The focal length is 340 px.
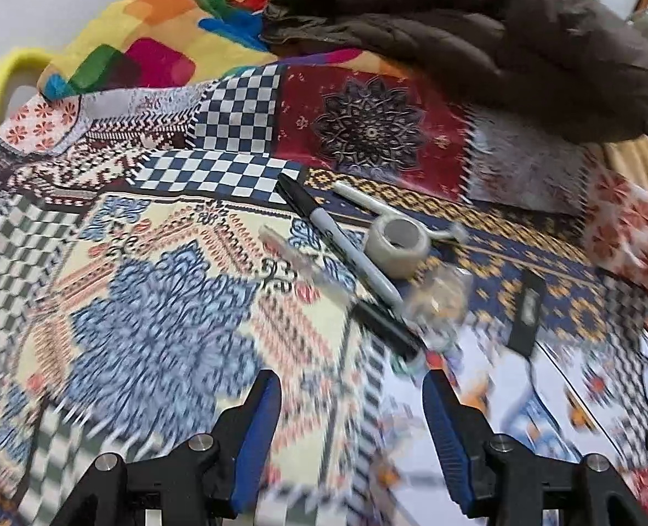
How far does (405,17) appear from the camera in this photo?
0.970 feet

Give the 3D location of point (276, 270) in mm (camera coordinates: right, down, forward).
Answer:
(-30, 4, 209)

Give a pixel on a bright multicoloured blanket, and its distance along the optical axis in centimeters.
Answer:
[144,45], 38.6 centimeters

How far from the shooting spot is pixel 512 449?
0.063m

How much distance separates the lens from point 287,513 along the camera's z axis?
12.7cm

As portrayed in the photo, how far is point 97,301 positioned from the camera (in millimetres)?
185

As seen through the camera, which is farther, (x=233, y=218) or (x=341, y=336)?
(x=233, y=218)

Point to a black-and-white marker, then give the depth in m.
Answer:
(339,239), 0.216 m

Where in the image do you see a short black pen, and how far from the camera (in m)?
(388,332), 0.186 m

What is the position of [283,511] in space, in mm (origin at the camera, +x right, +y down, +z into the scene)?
(-22, 116, 127)

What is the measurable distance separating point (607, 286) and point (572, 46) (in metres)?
0.253

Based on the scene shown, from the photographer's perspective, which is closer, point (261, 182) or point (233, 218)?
point (233, 218)

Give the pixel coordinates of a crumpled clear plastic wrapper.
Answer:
[437, 297]

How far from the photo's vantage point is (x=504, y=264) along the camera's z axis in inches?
9.18

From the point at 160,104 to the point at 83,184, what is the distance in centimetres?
18.5

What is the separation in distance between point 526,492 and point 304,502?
11.8cm

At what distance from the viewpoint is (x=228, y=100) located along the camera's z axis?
33.8 cm

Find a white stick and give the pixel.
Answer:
(380, 209)

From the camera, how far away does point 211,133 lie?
0.351 metres

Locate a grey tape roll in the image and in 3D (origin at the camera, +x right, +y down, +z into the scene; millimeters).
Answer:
[399,245], at (48, -12, 211)

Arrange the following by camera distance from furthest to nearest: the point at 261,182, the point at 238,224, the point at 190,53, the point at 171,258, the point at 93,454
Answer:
the point at 190,53
the point at 261,182
the point at 238,224
the point at 171,258
the point at 93,454

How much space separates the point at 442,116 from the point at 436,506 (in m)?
0.340

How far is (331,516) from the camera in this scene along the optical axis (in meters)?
0.127
